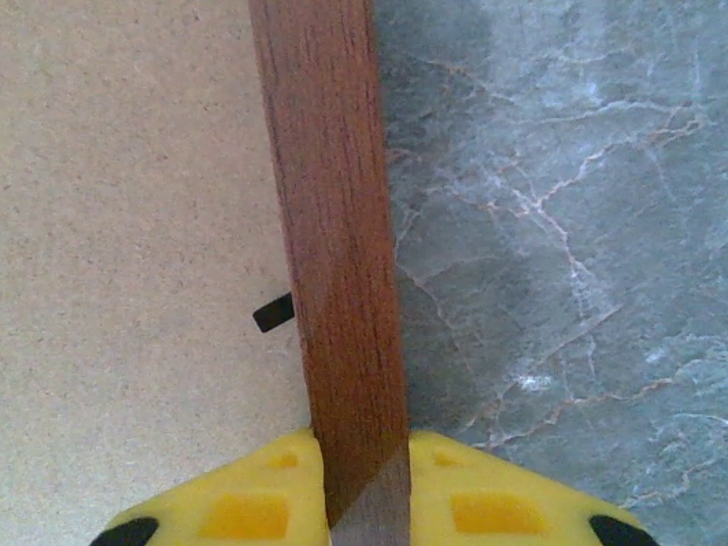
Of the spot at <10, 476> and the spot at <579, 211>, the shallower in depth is the spot at <579, 211>.
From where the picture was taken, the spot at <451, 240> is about 9.0 centimetres away.
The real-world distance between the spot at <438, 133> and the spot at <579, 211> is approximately 2.7 centimetres.
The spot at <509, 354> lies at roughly 9.7 centimetres from the camera.
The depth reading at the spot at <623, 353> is 9.6 centimetres.
